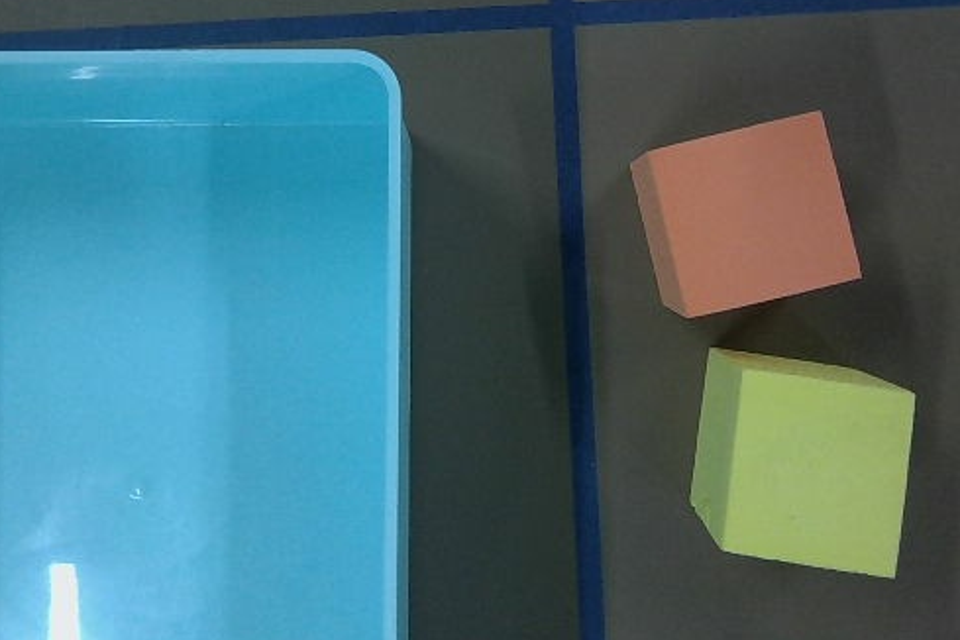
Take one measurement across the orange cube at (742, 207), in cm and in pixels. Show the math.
Physical span: about 6.2 cm
Opposite edges: (724, 131), (765, 301)
Apparent span = sqrt((765 - 724)^2 + (301 - 131)^2) = 175 px
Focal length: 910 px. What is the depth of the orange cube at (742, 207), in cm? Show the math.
Distance = focal length * physical span / apparent span = 910 * 6.2 / 175 = 32.2 cm
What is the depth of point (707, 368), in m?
0.374
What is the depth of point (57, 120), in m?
0.387
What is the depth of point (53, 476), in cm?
37.9
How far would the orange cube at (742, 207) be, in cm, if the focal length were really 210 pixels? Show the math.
Distance = focal length * physical span / apparent span = 210 * 6.2 / 175 = 7.4 cm
